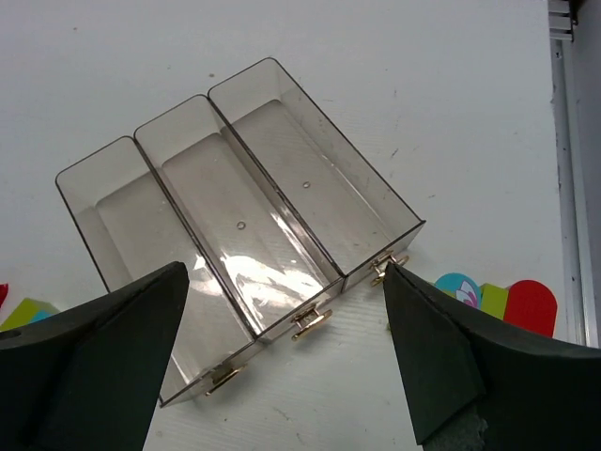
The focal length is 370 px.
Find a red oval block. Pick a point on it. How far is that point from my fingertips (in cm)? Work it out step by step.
Where the fingertips would meet: pixel (285, 272), depth ~ 14.9 cm
Red oval block: pixel (531, 310), depth ~ 29.3 cm
Ahead = object depth - fingertip depth = 29.3 - 14.9 = 14.4 cm
Right of the fingertips ~ 19.2 cm
Down from the fingertips ~ 4.7 cm
Distance = sqrt(ahead**2 + right**2 + down**2) = sqrt(14.4**2 + 19.2**2 + 4.7**2) = 24.5 cm
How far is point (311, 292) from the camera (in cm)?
34.1
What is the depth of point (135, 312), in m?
0.106
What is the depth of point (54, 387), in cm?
7.2
